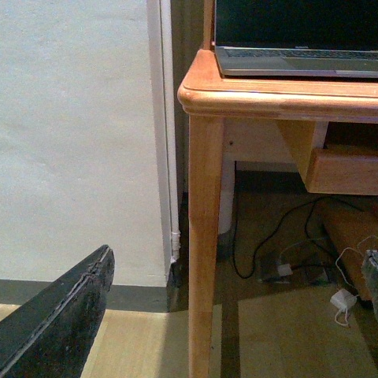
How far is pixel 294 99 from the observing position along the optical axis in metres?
0.302

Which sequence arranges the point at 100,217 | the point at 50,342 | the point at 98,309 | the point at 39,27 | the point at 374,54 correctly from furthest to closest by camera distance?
the point at 100,217
the point at 39,27
the point at 374,54
the point at 98,309
the point at 50,342

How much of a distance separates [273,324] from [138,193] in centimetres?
54.4

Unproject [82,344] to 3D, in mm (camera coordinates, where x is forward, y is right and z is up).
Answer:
(84, -28, -41)

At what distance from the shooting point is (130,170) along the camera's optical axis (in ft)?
2.376

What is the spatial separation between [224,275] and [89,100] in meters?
0.704

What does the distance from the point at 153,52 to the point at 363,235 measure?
915 millimetres

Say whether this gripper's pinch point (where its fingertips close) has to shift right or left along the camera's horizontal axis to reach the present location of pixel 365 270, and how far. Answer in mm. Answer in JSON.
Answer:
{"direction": "right", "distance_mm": 41}

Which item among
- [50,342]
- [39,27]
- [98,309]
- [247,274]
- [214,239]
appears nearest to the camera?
[50,342]

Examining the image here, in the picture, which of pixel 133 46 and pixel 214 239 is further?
pixel 133 46

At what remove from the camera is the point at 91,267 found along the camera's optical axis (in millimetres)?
87

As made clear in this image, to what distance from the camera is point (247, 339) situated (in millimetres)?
858

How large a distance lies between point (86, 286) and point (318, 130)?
0.294 meters

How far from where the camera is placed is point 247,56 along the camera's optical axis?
0.458m

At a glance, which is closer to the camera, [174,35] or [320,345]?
[174,35]

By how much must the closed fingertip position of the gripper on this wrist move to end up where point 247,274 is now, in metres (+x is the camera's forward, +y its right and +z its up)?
(0.957, 0.185, -0.269)

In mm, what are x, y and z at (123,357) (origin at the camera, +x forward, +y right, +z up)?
(834, -172, -446)

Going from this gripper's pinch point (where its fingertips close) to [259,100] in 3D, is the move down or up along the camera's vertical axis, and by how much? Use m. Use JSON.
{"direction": "up", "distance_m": 0.109}

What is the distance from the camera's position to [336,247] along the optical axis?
42.46 inches

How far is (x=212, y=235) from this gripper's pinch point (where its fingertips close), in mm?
320

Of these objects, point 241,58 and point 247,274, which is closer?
point 241,58

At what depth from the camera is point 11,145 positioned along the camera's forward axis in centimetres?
71.0

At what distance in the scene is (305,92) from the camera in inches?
12.32

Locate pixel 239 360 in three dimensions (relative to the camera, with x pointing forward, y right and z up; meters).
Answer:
(0.811, 0.132, -0.452)

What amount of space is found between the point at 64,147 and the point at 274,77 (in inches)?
19.81

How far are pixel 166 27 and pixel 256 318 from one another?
79.5 centimetres

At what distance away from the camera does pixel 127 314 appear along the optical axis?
943mm
